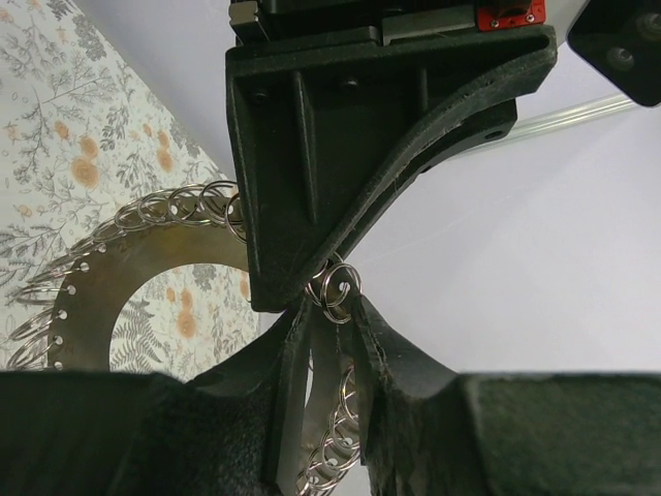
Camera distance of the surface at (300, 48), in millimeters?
124mm

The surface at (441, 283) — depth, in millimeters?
817mm

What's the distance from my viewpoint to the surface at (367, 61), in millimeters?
120mm

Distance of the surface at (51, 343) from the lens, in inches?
6.5in

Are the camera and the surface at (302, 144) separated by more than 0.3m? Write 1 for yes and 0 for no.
0

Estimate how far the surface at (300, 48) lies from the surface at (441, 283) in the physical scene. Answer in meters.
0.740m

